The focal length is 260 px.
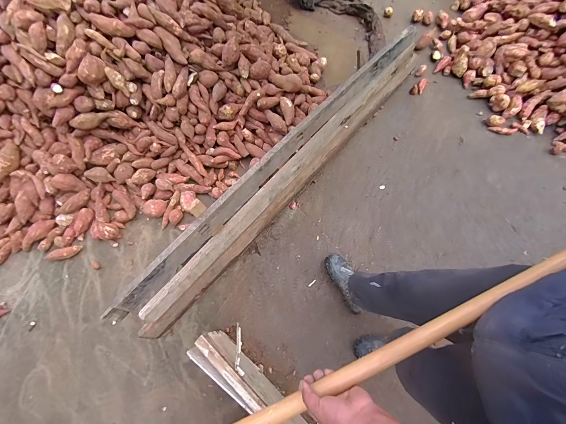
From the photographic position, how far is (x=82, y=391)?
122.2cm

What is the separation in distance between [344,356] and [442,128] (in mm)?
1435

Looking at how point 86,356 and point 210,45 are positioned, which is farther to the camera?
point 210,45

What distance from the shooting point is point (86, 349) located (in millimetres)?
1276

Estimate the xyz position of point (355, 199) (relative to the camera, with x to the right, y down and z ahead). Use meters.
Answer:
(0.397, -0.069, 1.433)

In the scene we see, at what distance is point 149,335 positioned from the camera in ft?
3.744

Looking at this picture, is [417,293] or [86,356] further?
[86,356]

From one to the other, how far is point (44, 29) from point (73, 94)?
26.5 centimetres

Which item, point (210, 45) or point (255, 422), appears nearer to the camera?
point (255, 422)

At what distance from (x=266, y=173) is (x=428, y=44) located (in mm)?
1633

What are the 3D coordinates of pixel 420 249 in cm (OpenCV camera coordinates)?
(69.7, 19.2, 131.8)

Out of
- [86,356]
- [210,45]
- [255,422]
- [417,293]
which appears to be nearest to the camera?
[255,422]

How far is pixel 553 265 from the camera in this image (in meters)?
0.486

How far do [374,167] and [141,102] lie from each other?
4.312ft

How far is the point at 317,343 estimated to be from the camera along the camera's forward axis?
120.9 centimetres

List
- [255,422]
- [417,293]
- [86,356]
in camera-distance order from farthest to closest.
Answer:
[86,356]
[417,293]
[255,422]

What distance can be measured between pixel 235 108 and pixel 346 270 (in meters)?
1.055

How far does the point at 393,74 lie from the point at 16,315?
94.64 inches

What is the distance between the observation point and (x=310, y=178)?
4.794 ft

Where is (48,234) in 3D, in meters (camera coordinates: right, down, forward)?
(-1.266, 0.121, 1.444)

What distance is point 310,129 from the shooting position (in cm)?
122.6

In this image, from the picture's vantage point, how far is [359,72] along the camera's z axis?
4.326ft

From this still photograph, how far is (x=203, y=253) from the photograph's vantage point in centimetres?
111.2
